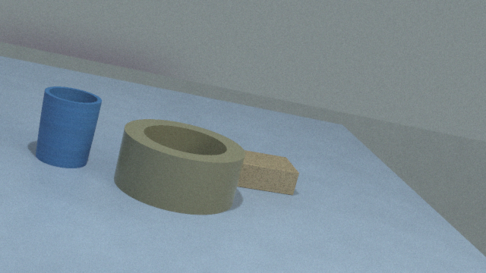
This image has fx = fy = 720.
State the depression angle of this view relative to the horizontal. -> 15 deg
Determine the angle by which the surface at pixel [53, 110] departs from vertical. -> 1 deg
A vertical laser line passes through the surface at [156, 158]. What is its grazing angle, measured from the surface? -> 0 deg
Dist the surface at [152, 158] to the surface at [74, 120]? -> 8.4cm
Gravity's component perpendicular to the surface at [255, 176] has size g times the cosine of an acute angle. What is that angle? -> 90 deg
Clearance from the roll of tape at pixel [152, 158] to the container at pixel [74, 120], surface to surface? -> 2.7cm
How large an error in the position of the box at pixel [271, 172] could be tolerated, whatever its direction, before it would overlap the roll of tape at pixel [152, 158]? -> 1.9cm
